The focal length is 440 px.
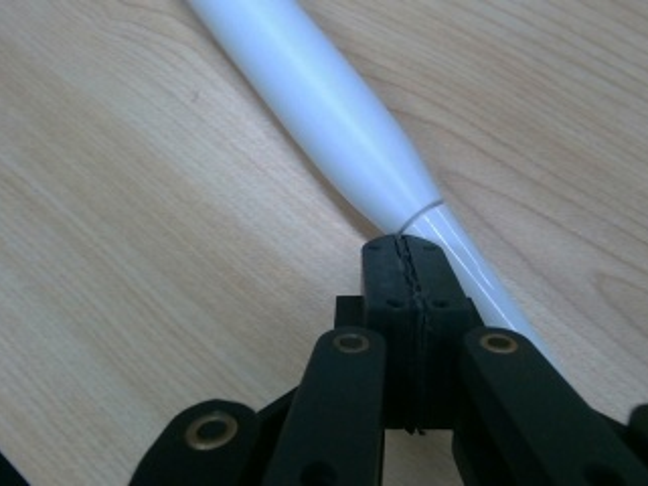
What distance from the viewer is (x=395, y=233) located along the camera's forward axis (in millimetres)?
96

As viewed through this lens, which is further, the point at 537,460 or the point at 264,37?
the point at 264,37

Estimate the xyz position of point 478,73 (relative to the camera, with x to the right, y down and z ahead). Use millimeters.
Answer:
(47, -51, 130)

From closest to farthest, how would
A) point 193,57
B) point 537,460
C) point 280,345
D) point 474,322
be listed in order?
point 537,460 → point 474,322 → point 280,345 → point 193,57

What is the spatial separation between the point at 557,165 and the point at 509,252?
0.097ft

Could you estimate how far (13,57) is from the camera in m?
0.159

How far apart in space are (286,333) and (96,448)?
0.059m

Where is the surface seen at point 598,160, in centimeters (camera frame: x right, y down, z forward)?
(7.8, -2.3, 11.8)

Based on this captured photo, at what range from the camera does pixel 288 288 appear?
124mm

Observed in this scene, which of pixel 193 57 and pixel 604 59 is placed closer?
pixel 604 59

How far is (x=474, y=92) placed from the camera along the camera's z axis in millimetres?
129

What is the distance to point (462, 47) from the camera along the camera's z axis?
133 mm

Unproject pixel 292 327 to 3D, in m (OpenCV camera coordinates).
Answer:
(-0.008, 0.023, 0.121)

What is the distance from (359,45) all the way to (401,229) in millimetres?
74

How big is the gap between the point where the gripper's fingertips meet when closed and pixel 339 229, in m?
0.022

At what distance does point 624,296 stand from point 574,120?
2.04 inches

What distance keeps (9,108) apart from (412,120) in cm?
13.2

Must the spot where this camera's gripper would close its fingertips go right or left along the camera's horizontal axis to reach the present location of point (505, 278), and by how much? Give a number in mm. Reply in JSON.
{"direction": "right", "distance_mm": 30}

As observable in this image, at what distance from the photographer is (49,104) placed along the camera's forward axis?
0.498ft

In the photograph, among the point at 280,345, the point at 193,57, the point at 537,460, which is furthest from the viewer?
the point at 193,57

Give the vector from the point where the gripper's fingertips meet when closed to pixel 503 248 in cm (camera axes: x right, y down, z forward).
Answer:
(3.0, -0.5, 0.5)

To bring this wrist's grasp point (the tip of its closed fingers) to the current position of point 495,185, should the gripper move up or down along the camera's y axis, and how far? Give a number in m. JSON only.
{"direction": "up", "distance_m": 0.023}

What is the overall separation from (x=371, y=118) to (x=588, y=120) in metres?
0.066

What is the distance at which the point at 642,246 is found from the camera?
0.110 m

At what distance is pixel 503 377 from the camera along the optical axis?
0.060 meters

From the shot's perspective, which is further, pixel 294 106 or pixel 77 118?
pixel 77 118

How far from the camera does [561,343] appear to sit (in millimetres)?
108
